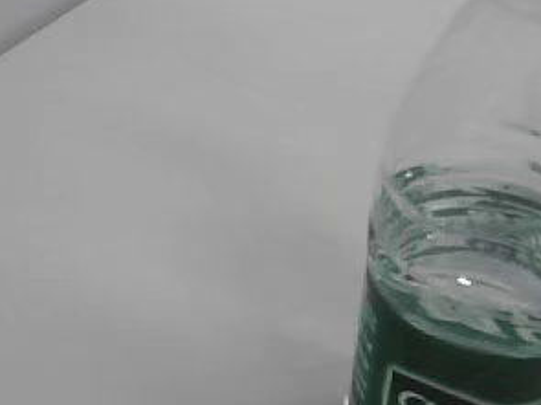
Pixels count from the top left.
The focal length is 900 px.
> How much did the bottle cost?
Can't tell from the photo.
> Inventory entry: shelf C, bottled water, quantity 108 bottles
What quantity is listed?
The listed quantity is 108 bottles.
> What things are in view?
A bottle on a pale surface.
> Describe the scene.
A clear plastic-looking bottle with a dark green label stands at the right, partly cut off by the edge of the photo. It holds clear liquid up to below its sloping shoulder. The rest of the view is mostly a plain, light grey surface.
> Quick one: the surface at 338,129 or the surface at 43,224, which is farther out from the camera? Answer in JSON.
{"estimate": "surface at 338,129"}
